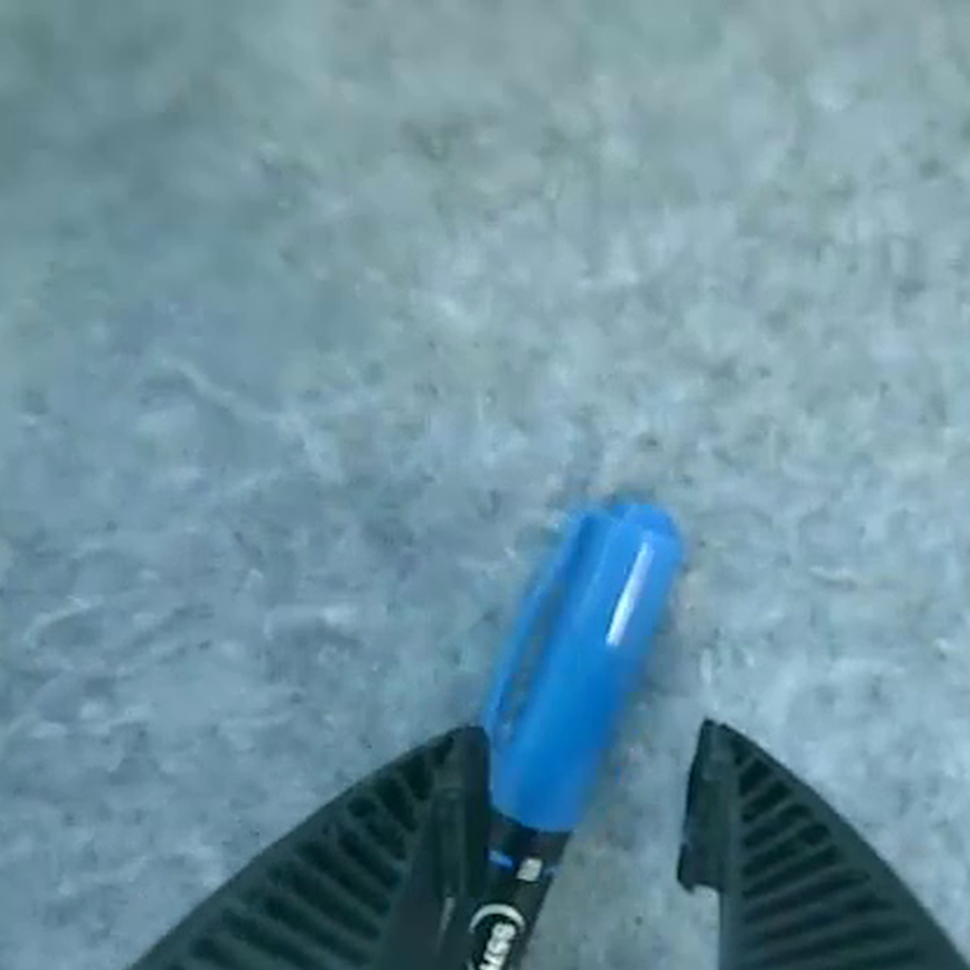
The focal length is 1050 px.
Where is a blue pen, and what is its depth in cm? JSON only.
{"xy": [569, 676], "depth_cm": 12.9}
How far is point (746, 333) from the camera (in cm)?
13.0
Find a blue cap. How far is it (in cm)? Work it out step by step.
Pixel: (599, 594)
Edge pixels: (511, 817), (636, 502)
Size in pixels = √((636 − 511)² + (817 − 502)²) = 339 px
Actual size ≈ 4.2 cm
Distance = focal length × actual size ÷ size in pixels = 1050 × 4.2 ÷ 339 = 13.0 cm
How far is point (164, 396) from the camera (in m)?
0.151
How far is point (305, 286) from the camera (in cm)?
14.4
